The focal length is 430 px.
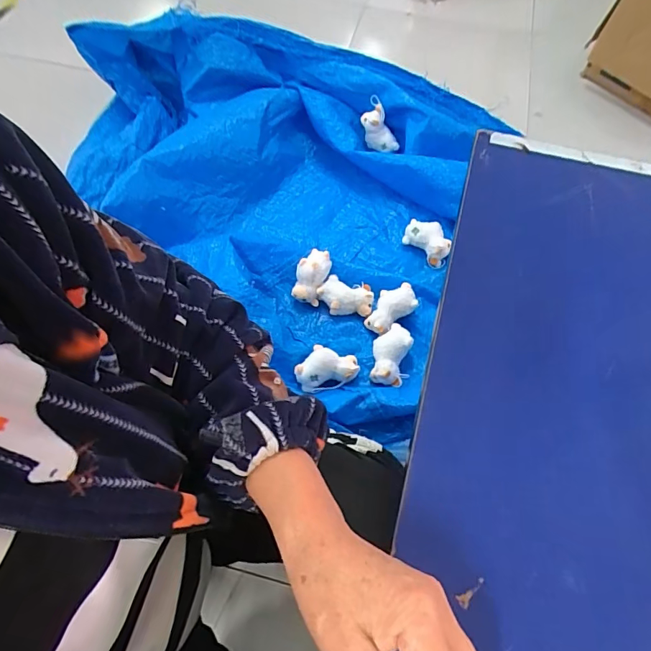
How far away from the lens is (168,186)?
918mm

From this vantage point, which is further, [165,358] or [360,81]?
[360,81]

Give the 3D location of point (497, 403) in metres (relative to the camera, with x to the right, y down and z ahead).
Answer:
(0.139, 0.063, 0.351)

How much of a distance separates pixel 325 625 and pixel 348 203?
0.996 m

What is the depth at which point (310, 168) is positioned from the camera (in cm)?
112.0

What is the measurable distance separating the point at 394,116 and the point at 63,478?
3.610 feet

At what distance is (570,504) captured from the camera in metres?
0.311

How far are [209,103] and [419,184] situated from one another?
0.546 m

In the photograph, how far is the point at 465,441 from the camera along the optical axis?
333 mm

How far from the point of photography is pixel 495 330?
0.385 m

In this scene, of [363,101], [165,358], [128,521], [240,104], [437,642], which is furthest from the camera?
[363,101]

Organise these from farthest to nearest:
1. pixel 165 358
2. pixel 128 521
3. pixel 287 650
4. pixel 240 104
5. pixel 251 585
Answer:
pixel 240 104 → pixel 251 585 → pixel 287 650 → pixel 165 358 → pixel 128 521

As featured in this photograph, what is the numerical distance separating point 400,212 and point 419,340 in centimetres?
36.1

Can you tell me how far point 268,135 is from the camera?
102.9cm

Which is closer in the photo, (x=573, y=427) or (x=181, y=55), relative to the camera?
(x=573, y=427)

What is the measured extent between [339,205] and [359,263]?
0.601ft

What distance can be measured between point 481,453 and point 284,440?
154 millimetres

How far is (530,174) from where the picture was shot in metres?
0.434

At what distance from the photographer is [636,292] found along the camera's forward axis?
38.6 cm

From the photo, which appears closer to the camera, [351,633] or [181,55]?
[351,633]

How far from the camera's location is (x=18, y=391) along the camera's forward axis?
0.602ft

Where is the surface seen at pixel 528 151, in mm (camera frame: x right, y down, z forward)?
(216, -184, 460)

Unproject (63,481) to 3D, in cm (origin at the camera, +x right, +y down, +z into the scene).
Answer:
(-12.2, 7.3, 20.2)
